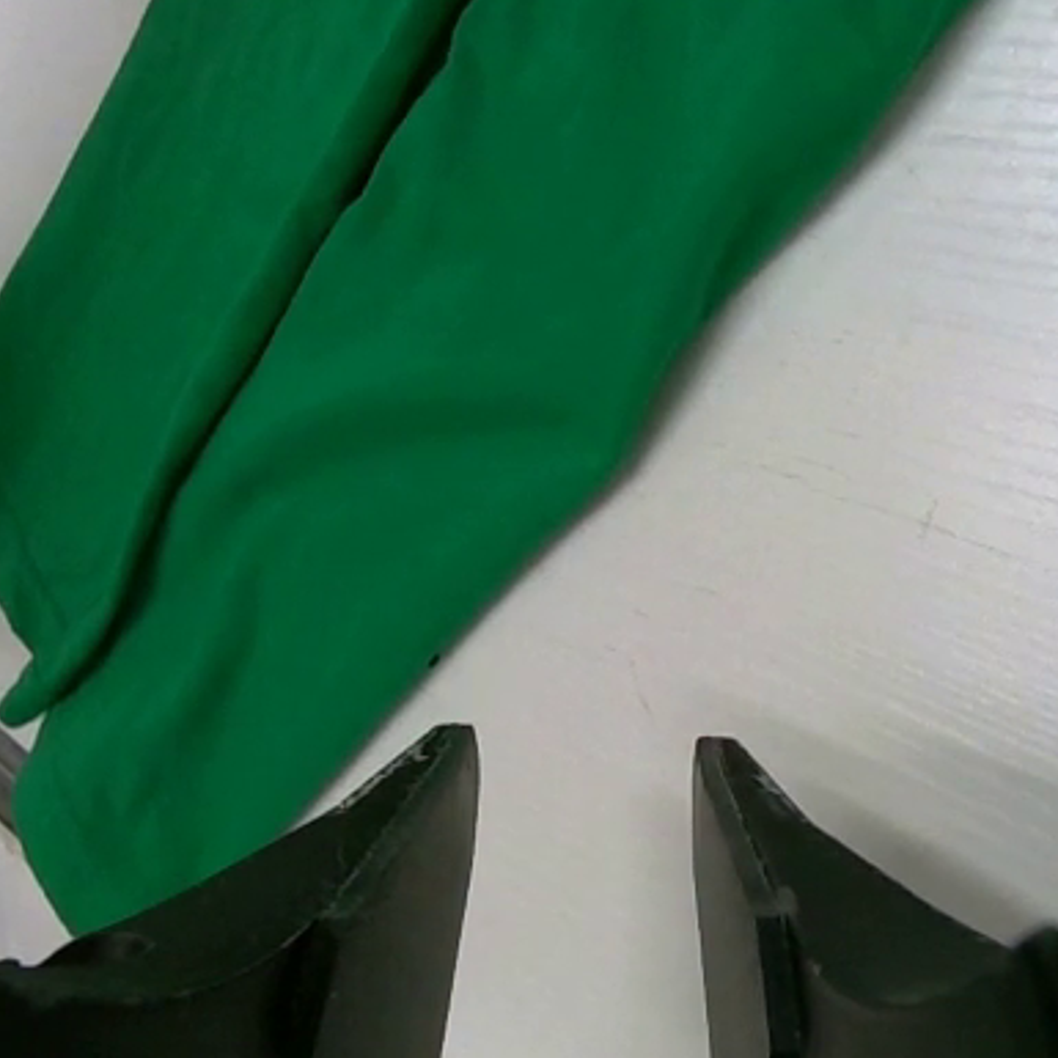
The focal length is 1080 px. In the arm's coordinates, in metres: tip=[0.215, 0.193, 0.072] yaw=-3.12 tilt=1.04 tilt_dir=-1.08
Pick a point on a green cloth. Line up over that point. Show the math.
Green cloth: at (622, 130)
Spot straight below the gripper: (790, 729)
Offset right in the image ~ -0.033 m
Offset up in the image ~ 0.116 m
Image right, in the arm's axes = (cos(yaw), sin(yaw)) = (cos(-3.12), sin(-3.12)) = (-1.000, -0.022)
Image up, in the arm's axes = (-sin(yaw), cos(yaw)) = (0.022, -1.000)
Move = offset right * image right + offset up * image up = -0.033 * (-1.000, -0.022) + 0.116 * (0.022, -1.000) = (0.036, -0.115) m
New position = tip + move = (0.215, 0.193) + (0.036, -0.115) = (0.251, 0.078) m
Distance to move = sqrt(0.036**2 + (-0.115)**2) = 0.121 m
Lined up before the move (within 0.02 m)? 0.121 >= 0.02, so no
